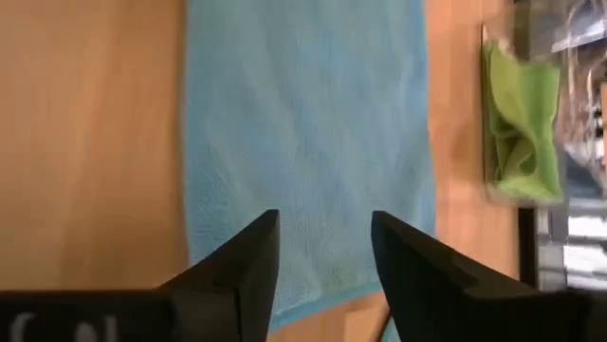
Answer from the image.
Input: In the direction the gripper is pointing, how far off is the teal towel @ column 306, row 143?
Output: About 0.067 m
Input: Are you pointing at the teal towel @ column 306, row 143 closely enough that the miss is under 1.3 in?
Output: Yes
